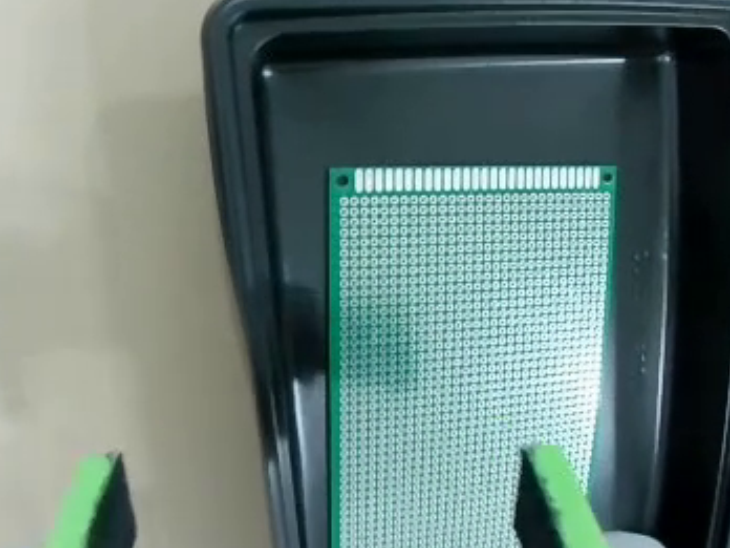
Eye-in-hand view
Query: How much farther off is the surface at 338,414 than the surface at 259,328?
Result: 4.0 cm.
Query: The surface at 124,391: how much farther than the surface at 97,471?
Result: 4.7 cm.
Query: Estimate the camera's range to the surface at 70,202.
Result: 16.5 cm.
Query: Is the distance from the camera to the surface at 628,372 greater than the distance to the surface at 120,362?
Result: Yes.
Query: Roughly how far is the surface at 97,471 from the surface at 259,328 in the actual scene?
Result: 4.2 cm.
